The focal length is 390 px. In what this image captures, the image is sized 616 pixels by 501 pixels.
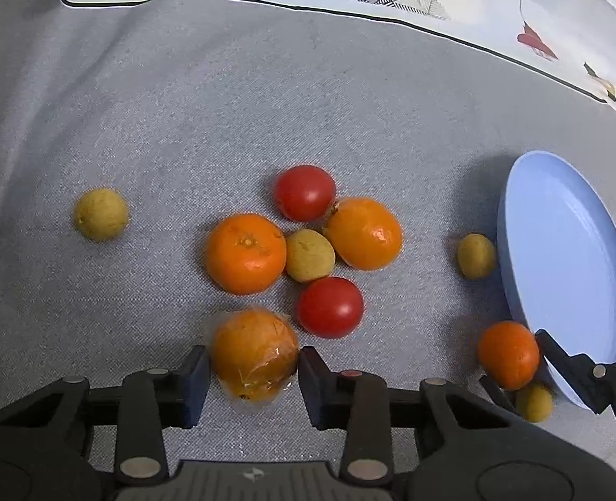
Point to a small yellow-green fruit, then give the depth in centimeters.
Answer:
(310, 255), 18.8 centimeters

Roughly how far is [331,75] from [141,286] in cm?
19.5

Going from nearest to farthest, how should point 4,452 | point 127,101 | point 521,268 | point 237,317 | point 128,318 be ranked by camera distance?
point 4,452 < point 237,317 < point 128,318 < point 127,101 < point 521,268

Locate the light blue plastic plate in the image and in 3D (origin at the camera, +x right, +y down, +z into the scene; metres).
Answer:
(578, 252), at (0.238, 0.000, 0.276)

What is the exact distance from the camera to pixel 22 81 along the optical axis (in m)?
0.187

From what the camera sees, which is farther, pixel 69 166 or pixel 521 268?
pixel 521 268

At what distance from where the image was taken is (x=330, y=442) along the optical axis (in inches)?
7.10

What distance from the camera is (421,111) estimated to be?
10.83 inches

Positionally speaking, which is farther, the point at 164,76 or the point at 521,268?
the point at 521,268

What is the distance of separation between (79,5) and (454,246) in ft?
1.105

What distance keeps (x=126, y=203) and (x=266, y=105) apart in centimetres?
11.1

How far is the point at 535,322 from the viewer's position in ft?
0.773

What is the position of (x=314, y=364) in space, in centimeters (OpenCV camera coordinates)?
(0.3, 3.8, 12.5)

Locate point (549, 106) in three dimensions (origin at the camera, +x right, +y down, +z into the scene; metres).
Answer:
(0.269, -0.156, 0.341)

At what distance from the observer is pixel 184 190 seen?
20.1 cm

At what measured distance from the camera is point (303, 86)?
0.249 metres

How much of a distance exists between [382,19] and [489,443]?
34.6cm

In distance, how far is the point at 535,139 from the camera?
1.021ft

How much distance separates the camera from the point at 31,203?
17.3cm
